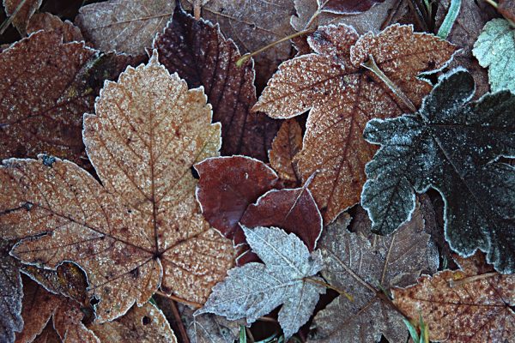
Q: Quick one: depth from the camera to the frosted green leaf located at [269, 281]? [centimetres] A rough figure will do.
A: 41 cm
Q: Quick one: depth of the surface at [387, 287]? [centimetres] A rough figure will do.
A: 42 cm
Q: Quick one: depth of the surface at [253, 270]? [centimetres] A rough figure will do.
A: 41 cm
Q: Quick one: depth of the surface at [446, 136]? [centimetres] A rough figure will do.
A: 41 cm
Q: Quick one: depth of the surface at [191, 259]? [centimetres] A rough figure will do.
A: 41 cm
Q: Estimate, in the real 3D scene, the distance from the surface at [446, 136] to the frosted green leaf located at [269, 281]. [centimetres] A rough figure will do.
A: 11 cm
